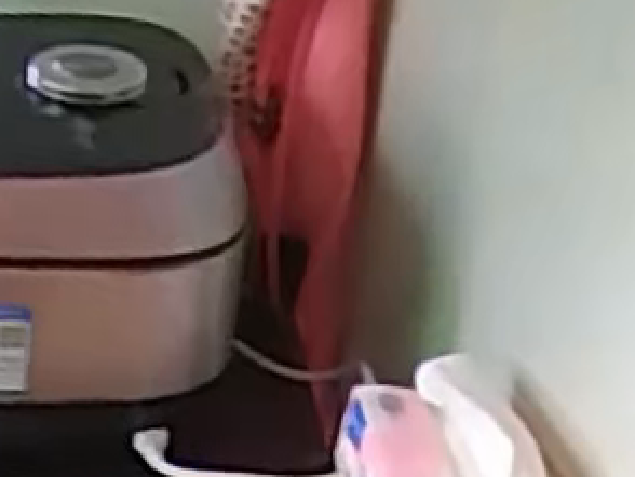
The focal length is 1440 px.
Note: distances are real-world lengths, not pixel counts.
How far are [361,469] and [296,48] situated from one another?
35.5 cm

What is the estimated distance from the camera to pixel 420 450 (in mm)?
859

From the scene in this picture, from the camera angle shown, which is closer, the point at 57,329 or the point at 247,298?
the point at 57,329

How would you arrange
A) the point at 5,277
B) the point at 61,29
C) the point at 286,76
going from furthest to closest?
the point at 286,76, the point at 61,29, the point at 5,277

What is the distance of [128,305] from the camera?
909 millimetres

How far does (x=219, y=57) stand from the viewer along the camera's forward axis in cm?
108.9

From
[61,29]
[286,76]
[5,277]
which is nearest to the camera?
[5,277]

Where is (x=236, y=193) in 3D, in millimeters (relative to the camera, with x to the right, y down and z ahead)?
(-50, -28, 884)

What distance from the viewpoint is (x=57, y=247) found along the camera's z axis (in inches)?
32.98

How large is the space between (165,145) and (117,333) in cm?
14.1

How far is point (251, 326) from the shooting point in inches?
42.08

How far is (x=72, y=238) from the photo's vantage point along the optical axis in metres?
0.838

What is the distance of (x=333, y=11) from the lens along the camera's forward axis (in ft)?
3.483

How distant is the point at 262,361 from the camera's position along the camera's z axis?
1.095 meters

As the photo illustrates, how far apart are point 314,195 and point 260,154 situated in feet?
0.192

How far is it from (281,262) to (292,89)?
14.7 centimetres

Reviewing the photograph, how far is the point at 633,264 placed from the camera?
963 mm

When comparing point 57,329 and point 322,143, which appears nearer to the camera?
point 57,329

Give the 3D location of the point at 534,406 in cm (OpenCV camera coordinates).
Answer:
(13.2, 10.3, 88.0)

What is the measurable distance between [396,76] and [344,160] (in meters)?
0.088

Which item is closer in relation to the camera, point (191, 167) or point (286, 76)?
point (191, 167)

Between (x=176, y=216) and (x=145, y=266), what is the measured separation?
0.039 metres

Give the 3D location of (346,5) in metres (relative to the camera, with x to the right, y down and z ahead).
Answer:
(0.021, -0.169, 1.060)
